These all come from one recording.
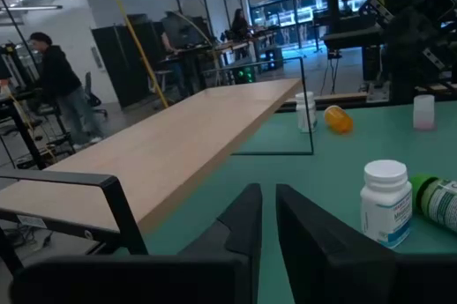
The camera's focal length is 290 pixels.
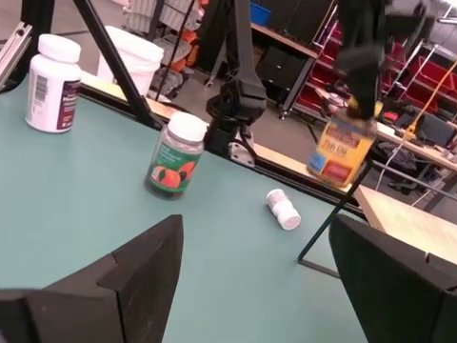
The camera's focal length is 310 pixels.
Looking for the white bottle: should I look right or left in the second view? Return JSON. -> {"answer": "left"}
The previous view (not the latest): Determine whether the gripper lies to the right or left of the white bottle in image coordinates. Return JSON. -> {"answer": "left"}
